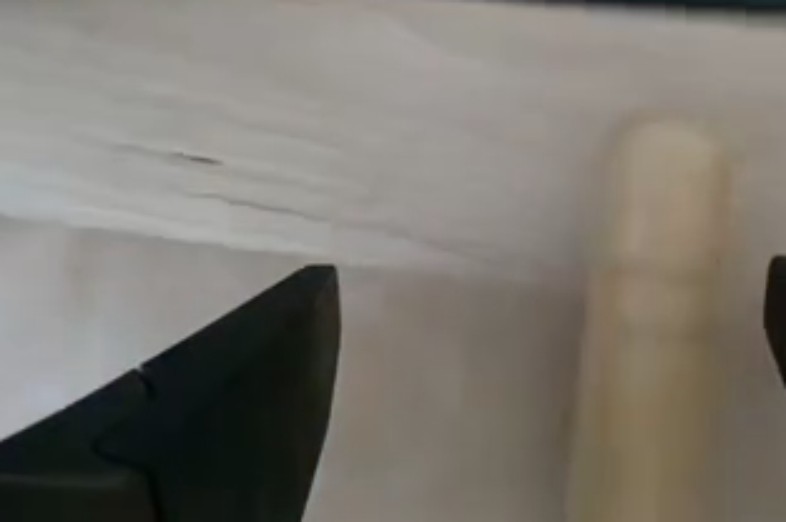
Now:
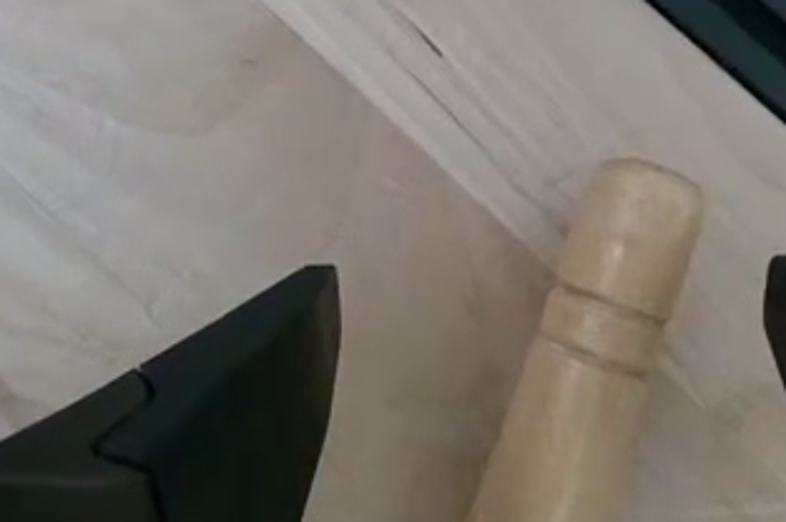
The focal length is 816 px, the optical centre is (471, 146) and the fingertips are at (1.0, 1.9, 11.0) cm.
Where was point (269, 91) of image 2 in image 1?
[106, 289]
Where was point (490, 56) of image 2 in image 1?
[257, 132]
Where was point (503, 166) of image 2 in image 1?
[327, 216]
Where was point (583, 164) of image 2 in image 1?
[391, 165]
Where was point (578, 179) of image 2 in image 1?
[396, 180]
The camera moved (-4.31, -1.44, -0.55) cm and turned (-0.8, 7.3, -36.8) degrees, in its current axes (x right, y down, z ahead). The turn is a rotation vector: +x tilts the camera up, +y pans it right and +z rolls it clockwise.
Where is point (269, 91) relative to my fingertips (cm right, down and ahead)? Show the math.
In image 1: (106, 289)
Lens distortion: small
Corrected for the turn = (106, 289) rotated by (0.8, -7.3, 36.8) degrees = (-31, -11)
Shift in x = -31 - 269 = -300 px
Pixels from centre = -31 - 471 = -502 px
Depth = (focal length * move right - pixels from centre * move ahead) / shift = (816 * (-4.31) - (-502) * (-0.55)) / (-300) = (-3516.96 - 276.1) / (-300) = -3793.06 / (-300) = 12.6 cm
Right of the camera = (x - centre x) * depth / focal length = (269 - 471) * 12.6 / 816 = -3.1 cm
Down from the camera = (y - centre y) * depth / focal length = (91 - 146) * 12.6 / 816 = -0.8 cm
Offset = (right, down, depth) - fingertips = (-3.1, -0.8, 12.6) - (1.0, 1.9, 11.0) = (-4.1, -2.7, 1.6) cm
Between the fingers? no
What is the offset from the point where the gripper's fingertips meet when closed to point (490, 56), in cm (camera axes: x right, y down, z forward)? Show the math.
In image 1: (257, 132)
Lens distortion: small
Corrected for the turn = (257, 132) rotated by (0.8, -7.3, 36.8) degrees = (206, -43)
Shift in x = 206 - 490 = -284 px
Pixels from centre = 206 - 471 = -265 px
Depth = (focal length * move right - pixels from centre * move ahead) / shift = (816 * (-4.31) - (-265) * (-0.55)) / (-284) = (-3516.96 - 145.75) / (-284) = -3662.71 / (-284) = 12.9 cm
Right of the camera = (x - centre x) * depth / focal length = (490 - 471) * 12.9 / 816 = 0.3 cm
Down from the camera = (y - centre y) * depth / focal length = (56 - 146) * 12.9 / 816 = -1.4 cm
Offset = (right, down, depth) - fingertips = (0.3, -1.4, 12.9) - (1.0, 1.9, 11.0) = (-0.7, -3.3, 1.9) cm
Between the fingers? no
